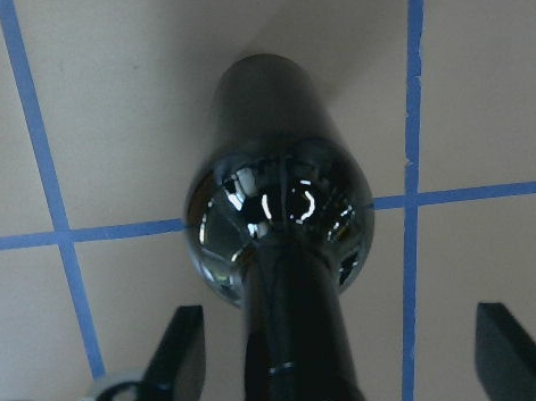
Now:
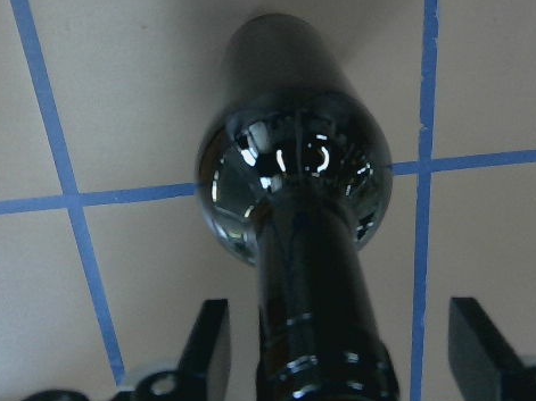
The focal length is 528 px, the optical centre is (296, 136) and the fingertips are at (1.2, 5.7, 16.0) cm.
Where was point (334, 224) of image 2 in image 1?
[316, 270]
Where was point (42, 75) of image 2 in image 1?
[36, 114]
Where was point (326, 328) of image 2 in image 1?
[303, 378]
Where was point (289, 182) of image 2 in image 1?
[274, 228]
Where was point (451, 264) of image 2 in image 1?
[440, 296]
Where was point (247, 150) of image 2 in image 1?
[234, 195]
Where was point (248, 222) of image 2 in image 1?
[234, 265]
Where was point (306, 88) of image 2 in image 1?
[290, 134]
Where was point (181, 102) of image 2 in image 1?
[172, 139]
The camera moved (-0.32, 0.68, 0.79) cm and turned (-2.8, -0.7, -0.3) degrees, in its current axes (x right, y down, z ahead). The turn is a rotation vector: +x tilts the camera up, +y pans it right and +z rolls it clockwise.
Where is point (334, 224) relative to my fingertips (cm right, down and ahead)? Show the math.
Match in image 1: (316, 270)
Lens distortion: small
Without the rotation = (316, 270) rotated by (2.8, 0.7, 0.3) degrees = (322, 243)
Shift in y = 243 - 224 = 19 px
Pixels from centre = 243 - 136 = 107 px
Depth = (focal length * move down - pixels from centre * move ahead) / shift = (528 * 0.68 - 107 * 0.79) / 19 = (359.04 - 84.53) / 19 = 274.51 / 19 = 14.4 cm
Right of the camera = (x - centre x) * depth / focal length = (334 - 296) * 14.4 / 528 = 1.0 cm
Down from the camera = (y - centre y) * depth / focal length = (224 - 136) * 14.4 / 528 = 2.4 cm
From the fingertips = (right, down, depth) - fingertips = (1.0, 2.4, 14.4) - (1.2, 5.7, 16.0) = (-0.2, -3.3, -1.6) cm
Is that point where the fingertips would close? no
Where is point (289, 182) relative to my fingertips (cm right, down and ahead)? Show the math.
Match in image 1: (274, 228)
Lens distortion: small
Without the rotation = (274, 228) rotated by (2.8, 0.7, 0.3) degrees = (280, 201)
Shift in y = 201 - 182 = 19 px
Pixels from centre = 201 - 136 = 65 px
Depth = (focal length * move down - pixels from centre * move ahead) / shift = (528 * 0.68 - 65 * 0.79) / 19 = (359.04 - 51.35) / 19 = 307.69 / 19 = 16.2 cm
Right of the camera = (x - centre x) * depth / focal length = (289 - 296) * 16.2 / 528 = -0.2 cm
Down from the camera = (y - centre y) * depth / focal length = (182 - 136) * 16.2 / 528 = 1.4 cm
From the fingertips = (right, down, depth) - fingertips = (-0.2, 1.4, 16.2) - (1.2, 5.7, 16.0) = (-1.4, -4.3, 0.2) cm
Is that point where the fingertips would close? no
